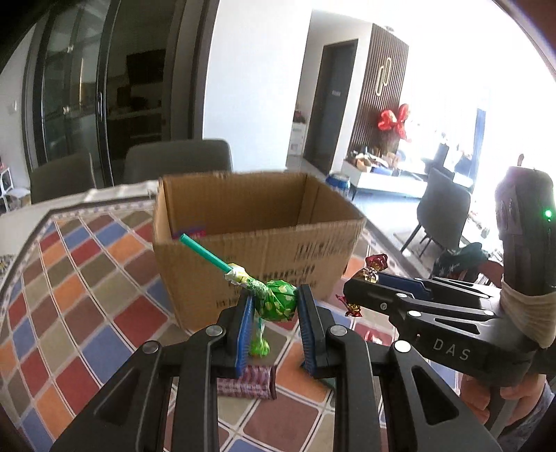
> Which is at less depth: the spot at (397, 146) or the spot at (151, 321)? Format: JSON
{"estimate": "spot at (151, 321)"}
> Estimate the real-world distance between the spot at (165, 269) and the spot at (320, 182). Report lengths in centimetres. Format: JSON
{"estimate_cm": 25}
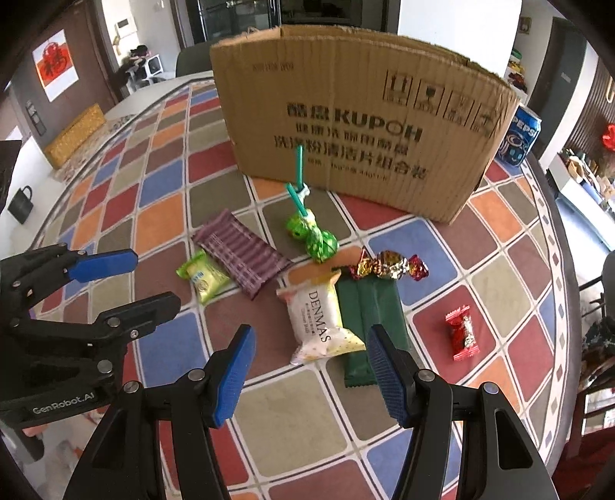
> Which is at less depth: the spot at (195, 324) or the spot at (142, 248)? Format: JSON
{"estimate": "spot at (195, 324)"}
> Estimate the real-world distance between the spot at (142, 177) and the spot at (334, 312). Report lengths in centimetres. Format: JSON
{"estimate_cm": 33}
